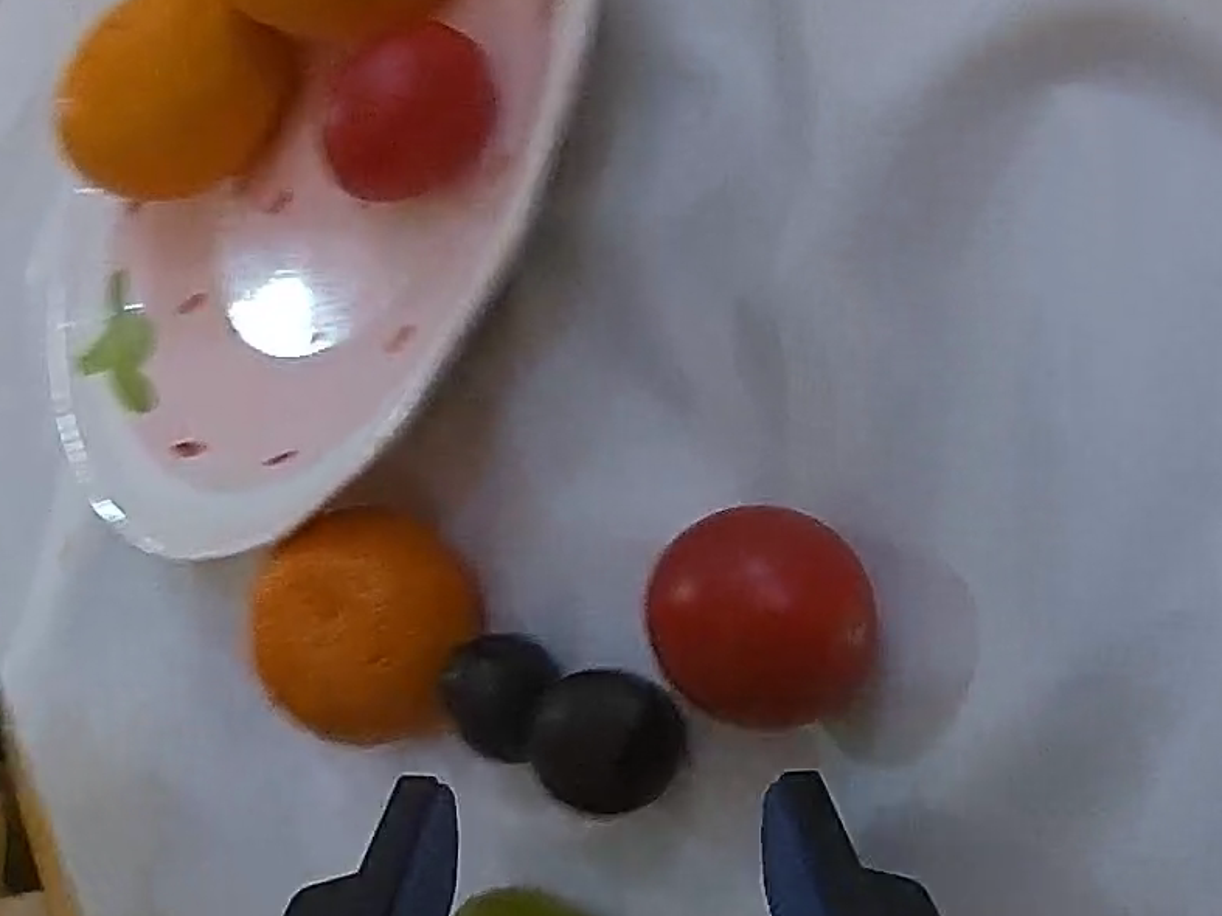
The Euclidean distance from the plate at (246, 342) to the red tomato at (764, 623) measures 165 mm.
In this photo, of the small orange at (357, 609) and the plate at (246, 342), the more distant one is the plate.
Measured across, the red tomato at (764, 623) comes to 31 mm.
